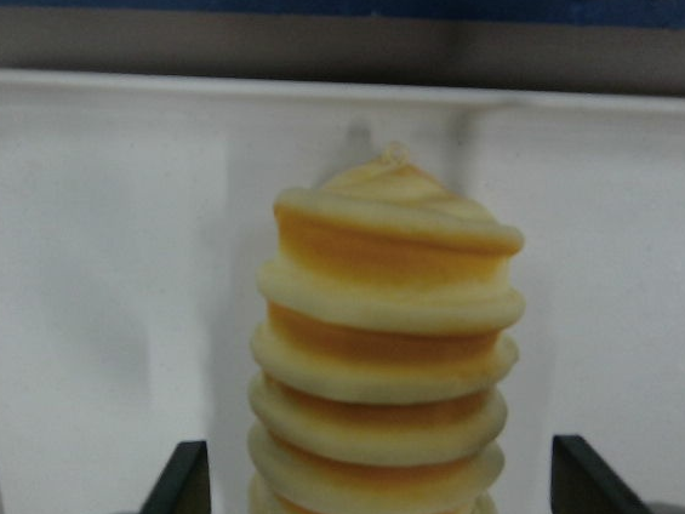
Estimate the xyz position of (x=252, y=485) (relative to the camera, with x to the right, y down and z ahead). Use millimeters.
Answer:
(-23, 59, 147)

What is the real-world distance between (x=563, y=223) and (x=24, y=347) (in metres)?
0.16

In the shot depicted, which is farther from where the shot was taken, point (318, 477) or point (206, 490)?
point (206, 490)

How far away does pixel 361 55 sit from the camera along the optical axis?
13.9cm

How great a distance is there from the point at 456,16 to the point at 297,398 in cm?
9.8

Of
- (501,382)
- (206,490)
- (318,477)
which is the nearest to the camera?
(318,477)

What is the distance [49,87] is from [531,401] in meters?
0.16

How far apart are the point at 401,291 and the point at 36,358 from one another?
12.0 cm

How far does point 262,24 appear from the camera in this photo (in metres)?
0.14

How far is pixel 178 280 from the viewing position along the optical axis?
0.524ft

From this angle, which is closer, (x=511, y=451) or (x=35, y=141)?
(x=35, y=141)

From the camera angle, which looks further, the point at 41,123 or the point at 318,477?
the point at 41,123

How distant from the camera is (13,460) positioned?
18.3cm

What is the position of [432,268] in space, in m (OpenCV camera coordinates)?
(0.019, 0.002, 0.116)

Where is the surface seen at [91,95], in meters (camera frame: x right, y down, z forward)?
(-0.065, -0.042, 0.143)

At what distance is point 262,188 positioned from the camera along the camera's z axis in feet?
0.49

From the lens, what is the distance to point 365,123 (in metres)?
0.14

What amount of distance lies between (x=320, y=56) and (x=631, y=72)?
77 millimetres

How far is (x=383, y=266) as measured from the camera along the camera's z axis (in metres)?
0.12

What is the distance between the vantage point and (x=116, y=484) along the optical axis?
18.5cm

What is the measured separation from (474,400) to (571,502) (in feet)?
0.12

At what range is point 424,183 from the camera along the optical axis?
134 mm

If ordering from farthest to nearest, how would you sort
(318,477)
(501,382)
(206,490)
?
(501,382) > (206,490) > (318,477)
